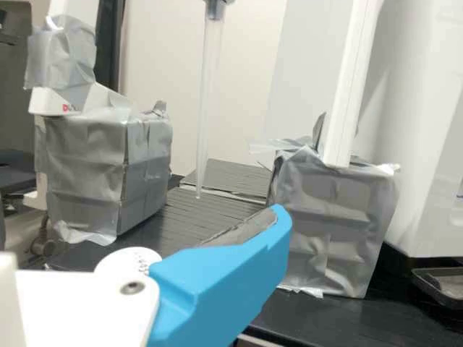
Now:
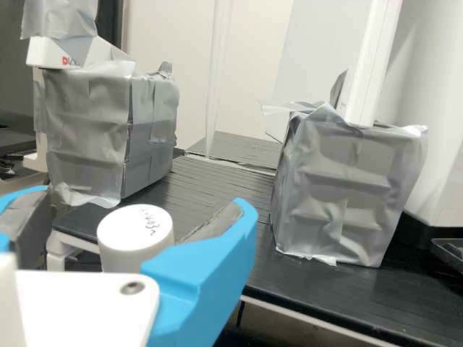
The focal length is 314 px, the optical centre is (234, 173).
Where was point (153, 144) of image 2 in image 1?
[147, 181]
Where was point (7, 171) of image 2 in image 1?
[7, 207]
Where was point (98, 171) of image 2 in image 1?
[95, 209]
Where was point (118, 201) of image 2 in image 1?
[114, 238]
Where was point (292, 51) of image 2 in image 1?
[280, 87]
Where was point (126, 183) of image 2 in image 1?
[121, 220]
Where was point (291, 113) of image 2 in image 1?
[276, 151]
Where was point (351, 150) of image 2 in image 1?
[331, 187]
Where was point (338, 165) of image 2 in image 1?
[319, 202]
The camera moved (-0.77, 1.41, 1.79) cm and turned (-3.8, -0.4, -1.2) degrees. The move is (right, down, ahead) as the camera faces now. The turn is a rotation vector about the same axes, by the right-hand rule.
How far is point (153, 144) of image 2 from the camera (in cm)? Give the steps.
Same point in image 1: (147, 181)
Lens distortion: small
Without the rotation = (147, 181) rotated by (3.8, 0.4, 1.2) degrees = (149, 158)
Shift in y = 158 − 144 = 14 px
Pixels from centre = 158 − 173 = -15 px
Depth = (focal length × move down − pixels from centre × move ahead) ÷ shift = (314 × 1.41 − (-15) × 1.79) ÷ 14 = (442.74 − (-26.85)) ÷ 14 = 469.59 ÷ 14 = 33.5 cm
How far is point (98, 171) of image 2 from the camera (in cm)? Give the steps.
Same point in image 1: (95, 209)
Lens distortion: small
Without the rotation = (95, 209) rotated by (3.8, 0.4, 1.2) degrees = (98, 185)
Shift in y = 185 − 171 = 14 px
Pixels from centre = 185 − 173 = 12 px
Depth = (focal length × move down − pixels from centre × move ahead) ÷ shift = (314 × 1.41 − 12 × 1.79) ÷ 14 = (442.74 − 21.48) ÷ 14 = 421.26 ÷ 14 = 30.1 cm
